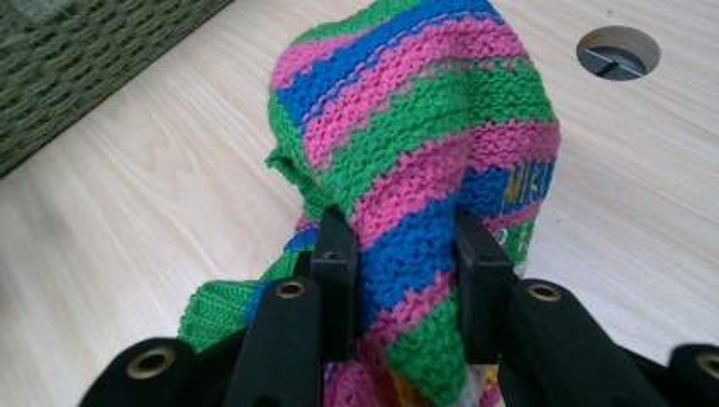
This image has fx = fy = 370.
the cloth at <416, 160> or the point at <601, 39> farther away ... The point at <601, 39>
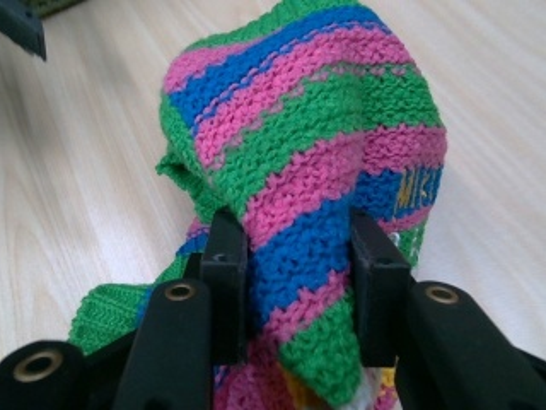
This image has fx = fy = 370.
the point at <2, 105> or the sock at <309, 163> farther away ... The point at <2, 105>
